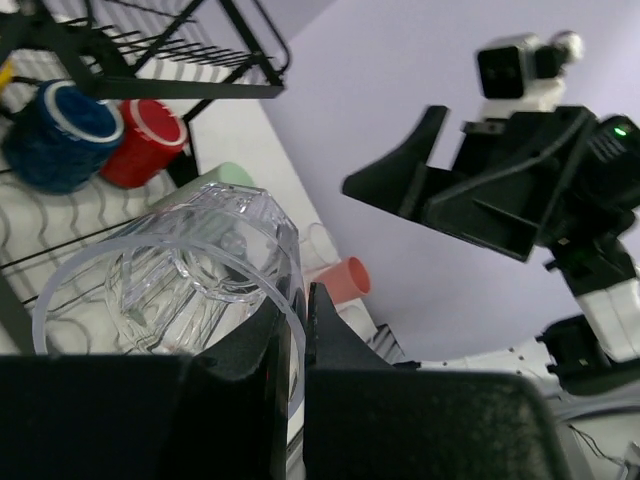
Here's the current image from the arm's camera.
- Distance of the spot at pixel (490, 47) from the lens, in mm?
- 299 mm.
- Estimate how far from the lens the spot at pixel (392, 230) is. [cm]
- 91.4 cm.
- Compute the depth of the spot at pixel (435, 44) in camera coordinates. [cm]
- 80.2 cm.
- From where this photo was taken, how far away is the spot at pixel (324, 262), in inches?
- 28.8 in.
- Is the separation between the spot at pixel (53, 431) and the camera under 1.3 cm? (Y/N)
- N.
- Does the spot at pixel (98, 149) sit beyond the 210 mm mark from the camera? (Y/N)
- Y.
